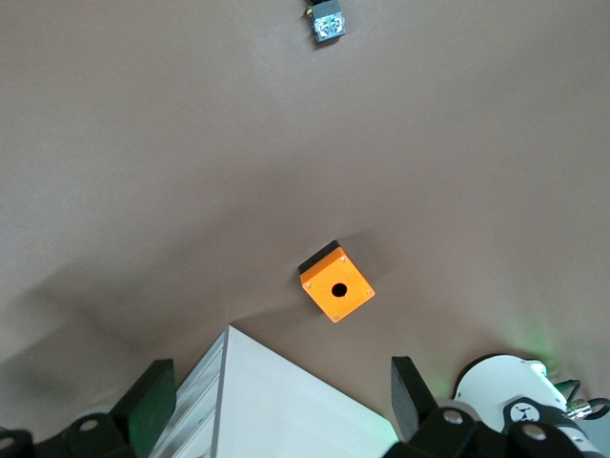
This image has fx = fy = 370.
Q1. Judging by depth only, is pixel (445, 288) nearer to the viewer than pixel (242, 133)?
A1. No

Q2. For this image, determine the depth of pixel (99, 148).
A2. 467 mm

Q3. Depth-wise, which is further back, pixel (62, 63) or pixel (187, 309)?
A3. Pixel (187, 309)

